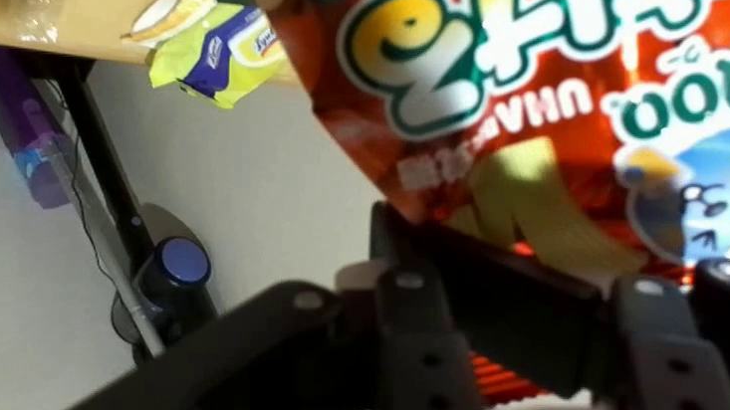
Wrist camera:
[request] Please identify which of the sachet at (590, 40) and the spot at pixel (430, 390) is nearest the camera. Reply in plain English.
[reply] That's the spot at pixel (430, 390).
[request] How far is the spot at pixel (113, 252) from where the picture was taken? In centimetres, please. Reply in plain English.
[reply] It's roughly 130.1 centimetres from the lens.
[request] How far back from the spot at pixel (325, 267) is the spot at pixel (0, 205) along the optical axis? In centimetres, please. Reply in plain English.
[reply] Roughly 23.1 centimetres.
[request] How far from the camera would you say the spot at pixel (152, 37) is? In centimetres, please. Reply in plain English.
[reply] The spot at pixel (152, 37) sits about 65.0 centimetres away.
[request] Find the depth of the spot at pixel (121, 338). In centimetres, please. Reply in plain English.
[reply] Roughly 129.1 centimetres from the viewpoint.
